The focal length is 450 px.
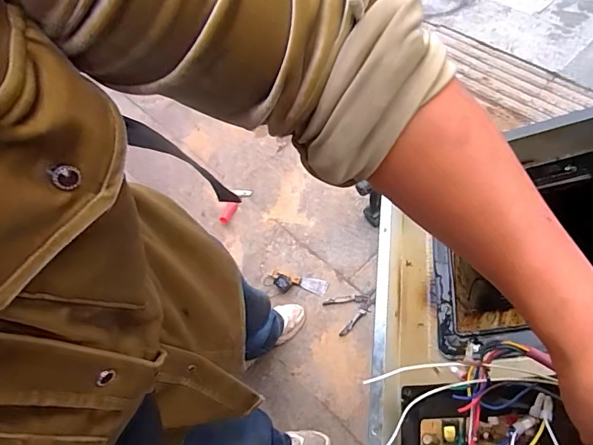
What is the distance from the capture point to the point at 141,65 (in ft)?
0.670

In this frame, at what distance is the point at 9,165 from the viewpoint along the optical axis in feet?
0.615

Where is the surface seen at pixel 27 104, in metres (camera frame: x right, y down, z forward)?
(-0.092, -0.041, 0.181)

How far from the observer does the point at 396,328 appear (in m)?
0.463

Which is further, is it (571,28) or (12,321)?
(571,28)

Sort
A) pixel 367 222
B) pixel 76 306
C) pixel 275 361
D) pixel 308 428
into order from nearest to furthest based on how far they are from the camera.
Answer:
1. pixel 76 306
2. pixel 308 428
3. pixel 275 361
4. pixel 367 222

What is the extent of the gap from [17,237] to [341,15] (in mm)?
165

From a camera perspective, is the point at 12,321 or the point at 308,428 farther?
the point at 308,428

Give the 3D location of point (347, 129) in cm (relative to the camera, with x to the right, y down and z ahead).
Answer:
(2.8, -4.8, 23.2)

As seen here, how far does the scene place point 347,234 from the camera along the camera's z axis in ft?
4.717

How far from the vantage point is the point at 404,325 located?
0.463 meters

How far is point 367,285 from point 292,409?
0.397 metres

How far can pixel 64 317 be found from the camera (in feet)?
0.788

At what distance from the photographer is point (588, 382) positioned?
0.730 ft

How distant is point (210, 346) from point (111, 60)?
36.6 cm

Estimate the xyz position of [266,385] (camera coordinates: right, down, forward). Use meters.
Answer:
(-0.070, 0.444, 1.239)

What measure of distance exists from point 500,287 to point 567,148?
0.956 ft

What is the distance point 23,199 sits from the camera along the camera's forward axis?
195mm

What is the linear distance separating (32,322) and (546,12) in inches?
88.47

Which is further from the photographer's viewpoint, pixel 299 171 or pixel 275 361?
pixel 299 171

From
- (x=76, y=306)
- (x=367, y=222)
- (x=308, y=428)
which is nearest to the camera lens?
(x=76, y=306)

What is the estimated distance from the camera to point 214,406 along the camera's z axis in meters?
0.511

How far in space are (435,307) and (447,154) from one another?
0.268 m
